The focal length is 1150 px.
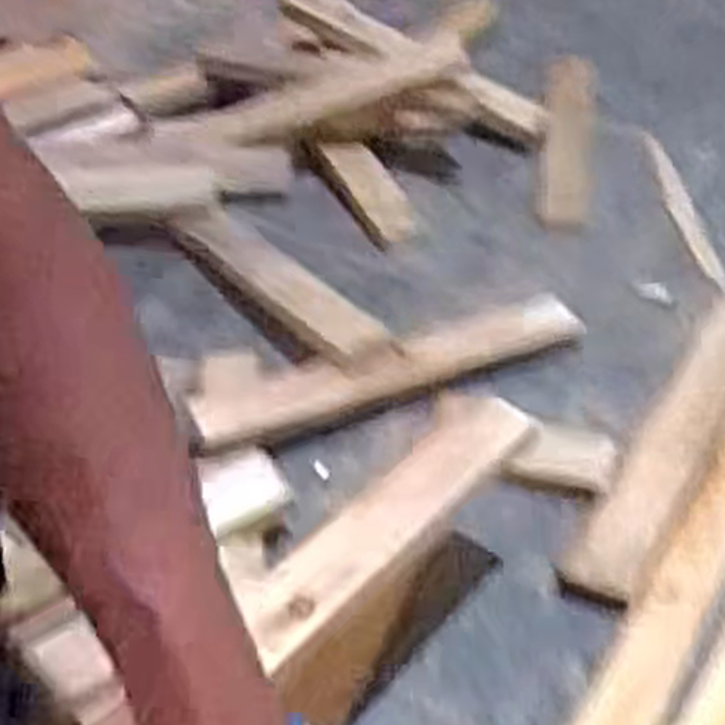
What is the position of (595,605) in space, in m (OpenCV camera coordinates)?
(0.130, 0.135, 0.642)

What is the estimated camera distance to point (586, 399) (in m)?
0.782

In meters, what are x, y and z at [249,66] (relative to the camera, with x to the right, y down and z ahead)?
(-0.106, -0.277, 1.067)

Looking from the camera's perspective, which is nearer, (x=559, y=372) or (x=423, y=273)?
(x=559, y=372)

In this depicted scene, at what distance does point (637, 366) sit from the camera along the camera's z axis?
31.53 inches

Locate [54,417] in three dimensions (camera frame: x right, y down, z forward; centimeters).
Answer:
(-10.3, 1.8, 39.6)

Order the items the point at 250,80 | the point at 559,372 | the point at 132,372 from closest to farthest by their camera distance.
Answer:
the point at 132,372, the point at 559,372, the point at 250,80

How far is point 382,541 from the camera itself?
55.1 cm

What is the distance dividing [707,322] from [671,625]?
0.898ft

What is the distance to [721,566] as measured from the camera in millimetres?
645

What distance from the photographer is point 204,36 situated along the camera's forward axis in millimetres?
1145

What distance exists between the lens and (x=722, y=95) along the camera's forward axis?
1.060 m

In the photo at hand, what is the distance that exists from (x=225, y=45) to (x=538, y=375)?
51.6 cm

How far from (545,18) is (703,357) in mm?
580

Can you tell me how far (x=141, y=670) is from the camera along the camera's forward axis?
38.6cm

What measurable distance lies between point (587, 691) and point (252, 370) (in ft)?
0.994

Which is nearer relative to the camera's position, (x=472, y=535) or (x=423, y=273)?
(x=472, y=535)

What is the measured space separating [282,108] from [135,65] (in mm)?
231

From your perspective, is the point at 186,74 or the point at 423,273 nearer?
the point at 423,273

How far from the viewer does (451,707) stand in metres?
0.599

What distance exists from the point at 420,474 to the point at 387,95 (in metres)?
0.466

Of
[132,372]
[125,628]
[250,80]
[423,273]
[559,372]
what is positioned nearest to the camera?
[125,628]

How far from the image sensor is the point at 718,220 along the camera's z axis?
95.9 centimetres
